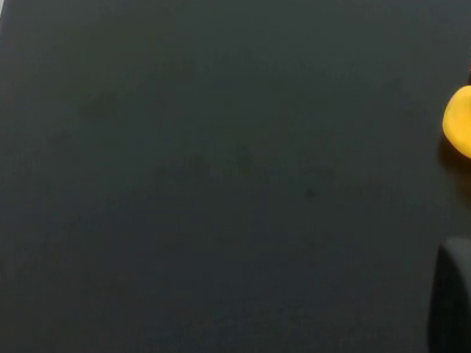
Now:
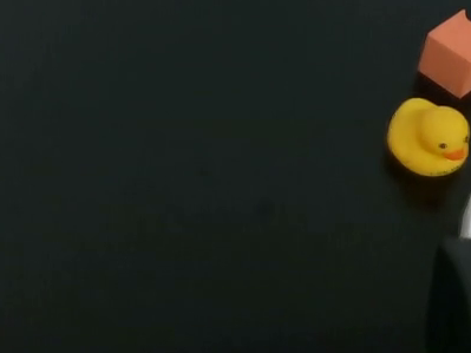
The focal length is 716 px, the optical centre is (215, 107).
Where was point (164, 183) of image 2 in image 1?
[205, 163]
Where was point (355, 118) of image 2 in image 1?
[406, 110]
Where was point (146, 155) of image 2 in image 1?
[187, 138]
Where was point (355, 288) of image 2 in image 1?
[413, 263]
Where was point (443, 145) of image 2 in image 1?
out of view
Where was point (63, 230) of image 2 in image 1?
[97, 203]
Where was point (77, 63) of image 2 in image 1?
[119, 60]
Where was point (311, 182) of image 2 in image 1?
[360, 165]
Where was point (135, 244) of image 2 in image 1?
[172, 217]
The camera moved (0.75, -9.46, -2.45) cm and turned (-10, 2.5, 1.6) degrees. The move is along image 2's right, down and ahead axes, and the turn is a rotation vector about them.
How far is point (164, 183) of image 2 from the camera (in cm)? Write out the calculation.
Same point in image 1: (205, 163)
Lens distortion: small
Without the rotation = (205, 163) rotated by (10, -2.5, -1.6) degrees = (173, 38)
Parallax in y = 38 − 183 = -145 px
Pixels from centre = 38 − 107 = -69 px
Depth = (focal length × move down − pixels from centre × move ahead) ÷ parallax = (716 × (-9.46) − (-69) × (-2.45)) ÷ (-145) = (-6773.36 − 169.05) ÷ (-145) = -6942.41 ÷ (-145) = 47.9 cm
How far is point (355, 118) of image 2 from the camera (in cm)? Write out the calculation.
Same point in image 1: (406, 110)
Lens distortion: small
Without the rotation = (406, 110) rotated by (10, -2.5, -1.6) degrees = (374, -20)
Parallax in y = -20 − 118 = -138 px
Pixels from centre = -20 − 107 = -127 px
Depth = (focal length × move down − pixels from centre × move ahead) ÷ parallax = (716 × (-9.46) − (-127) × (-2.45)) ÷ (-138) = (-6773.36 − 311.15) ÷ (-138) = -7084.51 ÷ (-138) = 51.3 cm
